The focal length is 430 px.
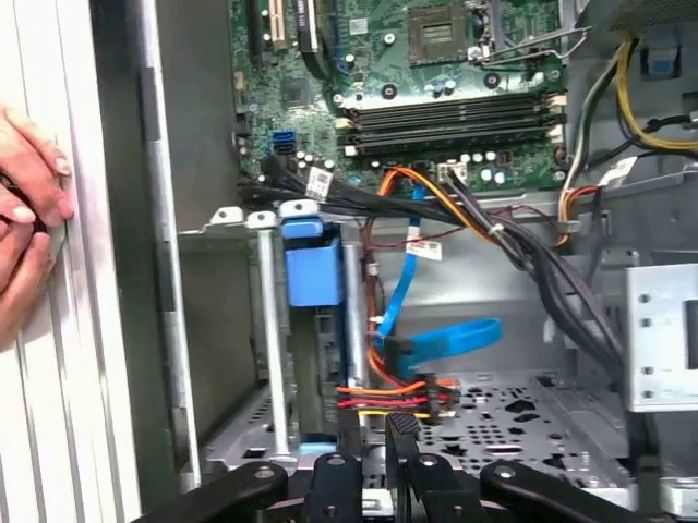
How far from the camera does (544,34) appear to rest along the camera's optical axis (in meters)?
0.30

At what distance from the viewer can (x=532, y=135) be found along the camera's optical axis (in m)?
0.30

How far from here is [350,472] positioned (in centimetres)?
11.0

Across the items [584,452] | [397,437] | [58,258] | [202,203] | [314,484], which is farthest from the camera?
[58,258]

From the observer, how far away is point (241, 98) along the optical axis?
33.7 cm

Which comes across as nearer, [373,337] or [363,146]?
[373,337]

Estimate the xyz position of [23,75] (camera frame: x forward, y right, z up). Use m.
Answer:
(0.381, -0.287, 0.170)

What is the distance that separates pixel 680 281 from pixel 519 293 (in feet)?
0.55

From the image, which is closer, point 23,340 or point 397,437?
point 397,437

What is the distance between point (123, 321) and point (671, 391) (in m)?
0.23

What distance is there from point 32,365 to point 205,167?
285 millimetres

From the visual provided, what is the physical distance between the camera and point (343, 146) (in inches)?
12.92

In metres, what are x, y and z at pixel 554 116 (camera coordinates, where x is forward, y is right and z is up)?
(0.296, 0.144, 0.104)

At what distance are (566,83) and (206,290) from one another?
0.29m

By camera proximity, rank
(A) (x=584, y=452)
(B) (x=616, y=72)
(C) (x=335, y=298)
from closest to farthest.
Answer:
(C) (x=335, y=298), (A) (x=584, y=452), (B) (x=616, y=72)

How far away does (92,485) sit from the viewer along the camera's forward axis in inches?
15.59

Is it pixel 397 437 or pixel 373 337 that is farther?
pixel 373 337

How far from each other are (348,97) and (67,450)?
404 mm

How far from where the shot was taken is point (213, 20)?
0.998 feet

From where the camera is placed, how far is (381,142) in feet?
1.04

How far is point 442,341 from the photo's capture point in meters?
0.22

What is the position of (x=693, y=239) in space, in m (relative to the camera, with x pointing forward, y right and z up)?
(0.185, 0.150, 0.012)
